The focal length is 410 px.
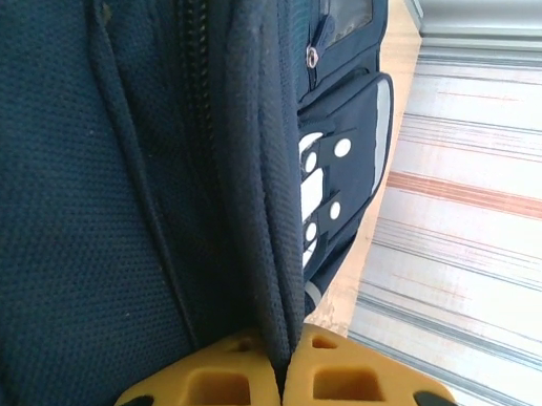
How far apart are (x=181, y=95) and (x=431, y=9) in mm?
790

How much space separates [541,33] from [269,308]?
0.763 m

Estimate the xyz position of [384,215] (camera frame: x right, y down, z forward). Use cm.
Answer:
(20.5, 2.3, 74.0)

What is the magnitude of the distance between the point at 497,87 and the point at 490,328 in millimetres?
389

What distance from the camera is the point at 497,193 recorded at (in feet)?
2.136

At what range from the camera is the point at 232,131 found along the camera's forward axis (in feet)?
0.213

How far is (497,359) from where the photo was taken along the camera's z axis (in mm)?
631

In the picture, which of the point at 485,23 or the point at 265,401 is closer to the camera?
the point at 265,401

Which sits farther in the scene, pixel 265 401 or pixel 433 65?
pixel 433 65

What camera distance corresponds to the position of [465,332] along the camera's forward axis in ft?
2.155

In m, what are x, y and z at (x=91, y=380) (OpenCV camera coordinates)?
(-0.028, 0.027, 0.064)

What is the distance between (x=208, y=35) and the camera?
0.222 ft

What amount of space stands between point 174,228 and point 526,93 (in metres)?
0.726

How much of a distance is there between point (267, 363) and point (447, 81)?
2.436 feet

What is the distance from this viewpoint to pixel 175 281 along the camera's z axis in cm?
7.7

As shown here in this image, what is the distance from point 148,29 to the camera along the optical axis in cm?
7.2

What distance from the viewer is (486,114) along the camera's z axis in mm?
669

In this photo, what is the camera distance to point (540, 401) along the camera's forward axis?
0.598 metres

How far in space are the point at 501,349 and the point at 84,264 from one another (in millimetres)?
716

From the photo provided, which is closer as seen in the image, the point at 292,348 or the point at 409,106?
the point at 292,348

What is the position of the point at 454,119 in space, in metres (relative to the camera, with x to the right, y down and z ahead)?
(0.313, -0.144, 0.695)
